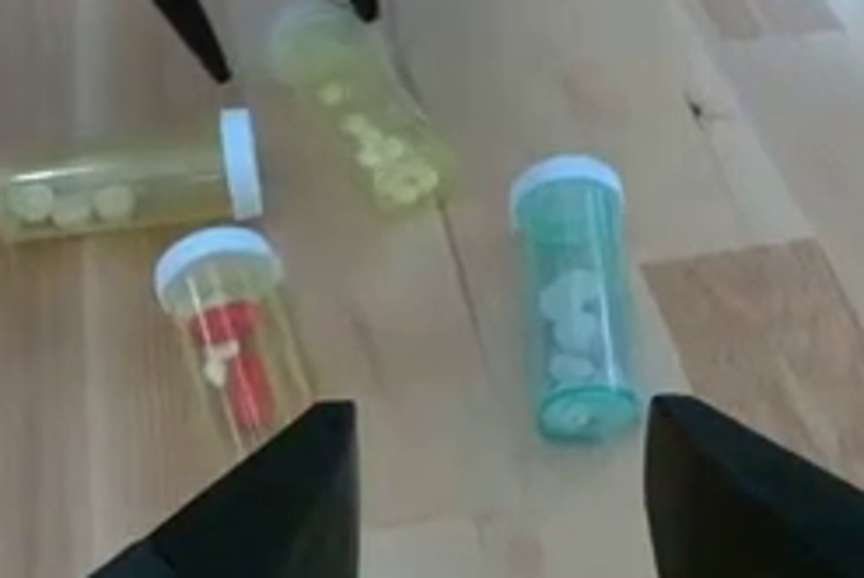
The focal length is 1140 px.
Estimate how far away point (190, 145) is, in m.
0.274
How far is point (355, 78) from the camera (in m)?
0.315
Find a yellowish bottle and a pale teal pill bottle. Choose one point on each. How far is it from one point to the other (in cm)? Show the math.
Yellowish bottle: at (173, 183), depth ≈ 27.0 cm
Pale teal pill bottle: at (568, 201), depth ≈ 25.8 cm
Offset in the image plane ≈ 9.2 cm
Depth offset = 27.0 - 25.8 = 1.2 cm
Straight-line distance = sqrt(offset in the image plane^2 + depth offset^2) = sqrt(9.2^2 + 1.2^2) = 9.3 cm
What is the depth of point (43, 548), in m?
0.224
